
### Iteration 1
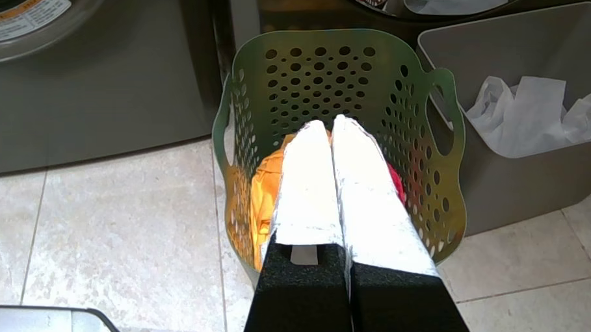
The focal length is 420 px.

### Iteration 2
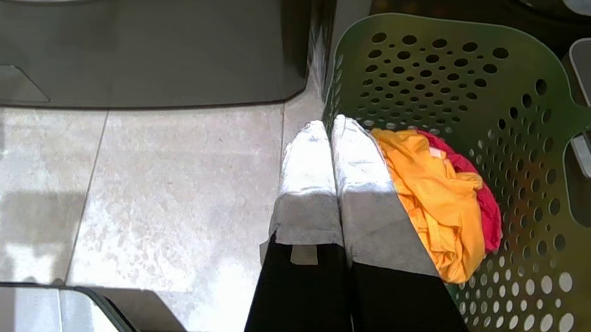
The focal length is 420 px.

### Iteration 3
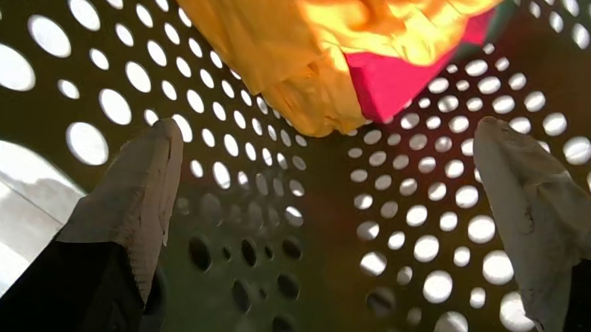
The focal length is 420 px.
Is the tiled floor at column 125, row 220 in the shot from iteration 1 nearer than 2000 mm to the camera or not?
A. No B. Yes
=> B
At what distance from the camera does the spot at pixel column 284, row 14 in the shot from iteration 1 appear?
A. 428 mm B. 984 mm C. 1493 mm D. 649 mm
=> D
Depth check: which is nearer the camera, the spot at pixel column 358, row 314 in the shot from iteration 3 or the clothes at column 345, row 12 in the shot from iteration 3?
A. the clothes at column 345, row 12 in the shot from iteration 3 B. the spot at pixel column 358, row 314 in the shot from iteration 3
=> A
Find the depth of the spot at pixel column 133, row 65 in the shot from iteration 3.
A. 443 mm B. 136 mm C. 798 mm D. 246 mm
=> D
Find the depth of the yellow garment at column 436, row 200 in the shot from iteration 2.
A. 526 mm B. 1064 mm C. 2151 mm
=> A
